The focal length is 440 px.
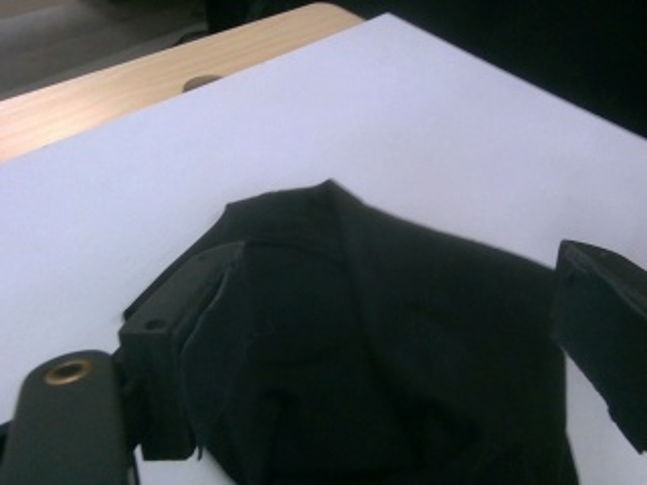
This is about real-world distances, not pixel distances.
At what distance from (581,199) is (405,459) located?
0.853 feet

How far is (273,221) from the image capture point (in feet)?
0.966

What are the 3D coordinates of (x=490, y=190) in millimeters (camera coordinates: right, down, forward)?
(132, -41, 337)

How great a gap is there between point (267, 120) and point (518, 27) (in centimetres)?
63.1

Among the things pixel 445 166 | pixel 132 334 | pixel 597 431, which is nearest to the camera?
pixel 132 334

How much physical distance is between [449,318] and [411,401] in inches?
2.28

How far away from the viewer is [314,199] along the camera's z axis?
0.312m

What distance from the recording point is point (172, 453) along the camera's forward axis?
7.0cm

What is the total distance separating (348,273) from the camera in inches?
10.65

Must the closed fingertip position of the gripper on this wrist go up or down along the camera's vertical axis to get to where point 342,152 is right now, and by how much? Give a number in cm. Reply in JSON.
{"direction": "up", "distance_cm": 7.9}

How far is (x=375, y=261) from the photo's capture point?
0.915 feet

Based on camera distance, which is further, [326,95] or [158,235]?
[326,95]

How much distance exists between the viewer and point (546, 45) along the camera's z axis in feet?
2.446

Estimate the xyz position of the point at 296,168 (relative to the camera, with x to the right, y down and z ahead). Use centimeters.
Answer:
(-2.0, -5.5, 33.2)

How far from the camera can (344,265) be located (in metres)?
0.275

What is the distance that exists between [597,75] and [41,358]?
84.4 cm

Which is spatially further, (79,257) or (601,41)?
(601,41)

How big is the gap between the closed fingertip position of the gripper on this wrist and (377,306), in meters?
0.149

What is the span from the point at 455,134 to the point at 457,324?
19.6 centimetres

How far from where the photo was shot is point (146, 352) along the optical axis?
0.215ft

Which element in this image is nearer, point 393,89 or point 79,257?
point 79,257

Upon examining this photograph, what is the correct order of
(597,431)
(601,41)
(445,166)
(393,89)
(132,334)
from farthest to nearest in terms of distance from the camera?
(601,41) → (393,89) → (445,166) → (597,431) → (132,334)

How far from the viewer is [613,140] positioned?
1.314 ft

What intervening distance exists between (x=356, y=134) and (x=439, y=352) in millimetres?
201

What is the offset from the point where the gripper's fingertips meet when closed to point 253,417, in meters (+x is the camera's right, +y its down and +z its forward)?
(-0.052, 0.076, 0.101)

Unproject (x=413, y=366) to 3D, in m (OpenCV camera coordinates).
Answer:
(0.049, 0.068, 0.236)

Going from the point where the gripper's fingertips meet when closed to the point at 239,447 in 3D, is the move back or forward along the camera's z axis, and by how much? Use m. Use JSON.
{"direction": "forward", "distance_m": 0.091}
